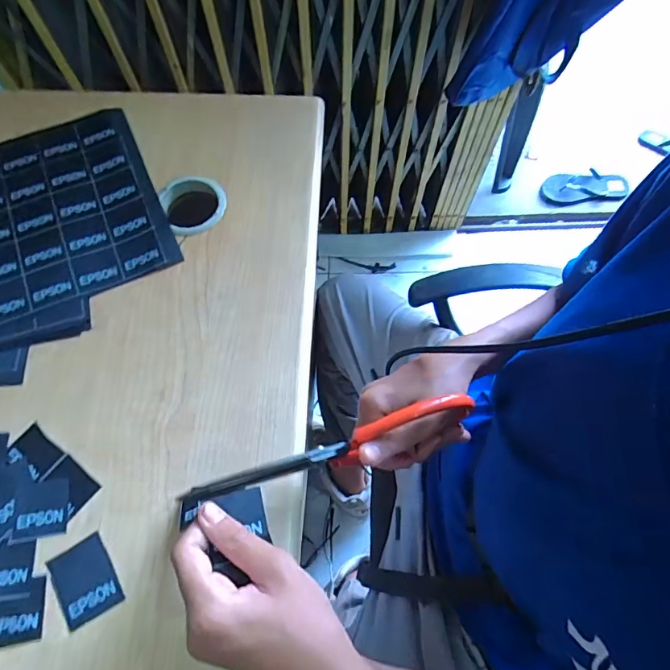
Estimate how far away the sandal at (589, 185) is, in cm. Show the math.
Edge pixels: (539, 191), (628, 182)
Physical size ≈ 26.4 cm
Apparent size = sqrt((628 - 539)^2 + (191 - 182)^2) = 89 px
Focal length ≈ 450 px
Depth = focal length * physical size / apparent size = 450 * 26.4 / 89 = 133.5 cm
